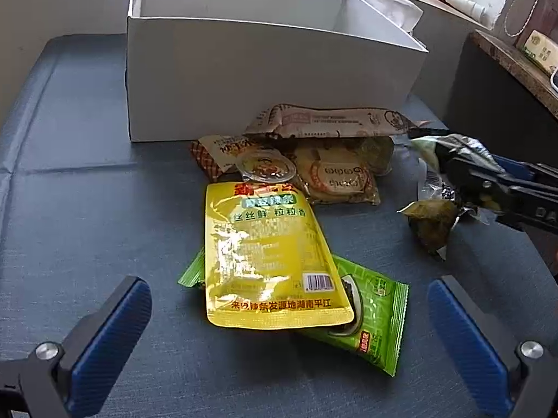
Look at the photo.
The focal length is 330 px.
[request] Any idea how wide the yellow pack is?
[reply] 8cm
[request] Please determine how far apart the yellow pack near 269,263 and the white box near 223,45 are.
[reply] 17cm
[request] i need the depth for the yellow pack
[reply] 20cm
